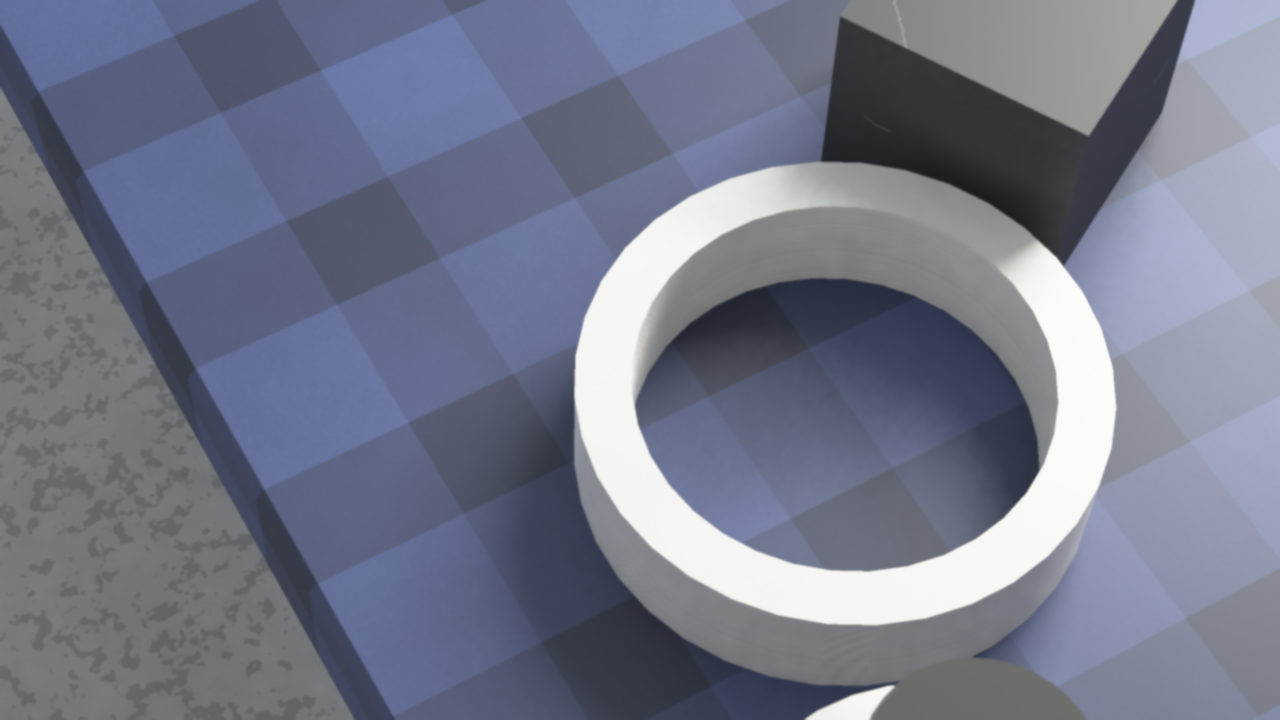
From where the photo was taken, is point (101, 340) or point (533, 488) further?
point (101, 340)

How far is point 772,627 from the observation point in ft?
1.603

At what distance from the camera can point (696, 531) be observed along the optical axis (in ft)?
1.614

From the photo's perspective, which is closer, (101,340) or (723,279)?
(723,279)

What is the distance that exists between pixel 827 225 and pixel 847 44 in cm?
3.4

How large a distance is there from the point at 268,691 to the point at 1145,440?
0.971m

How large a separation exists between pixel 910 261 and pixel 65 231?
111.8cm

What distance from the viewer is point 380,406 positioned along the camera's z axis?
0.532 meters

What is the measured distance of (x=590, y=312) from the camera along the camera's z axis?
0.515 m

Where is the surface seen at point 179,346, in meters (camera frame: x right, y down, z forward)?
(-0.086, -0.003, 0.538)

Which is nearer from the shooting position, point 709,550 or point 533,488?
point 709,550

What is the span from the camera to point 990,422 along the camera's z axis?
1.748 ft

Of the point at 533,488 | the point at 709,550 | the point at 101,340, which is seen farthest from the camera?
the point at 101,340

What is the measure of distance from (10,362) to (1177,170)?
107.9 cm

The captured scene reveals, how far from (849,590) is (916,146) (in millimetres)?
95

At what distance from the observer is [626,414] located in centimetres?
50.4

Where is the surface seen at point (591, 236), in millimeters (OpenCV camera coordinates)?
(-9, -24, 553)

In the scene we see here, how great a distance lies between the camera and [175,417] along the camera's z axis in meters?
1.531

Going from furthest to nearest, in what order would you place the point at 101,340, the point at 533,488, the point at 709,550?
the point at 101,340 → the point at 533,488 → the point at 709,550

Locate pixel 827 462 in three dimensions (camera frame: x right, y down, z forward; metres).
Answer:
(0.035, 0.019, 0.528)

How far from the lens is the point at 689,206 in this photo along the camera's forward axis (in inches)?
20.78

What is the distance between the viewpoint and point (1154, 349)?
0.542 metres
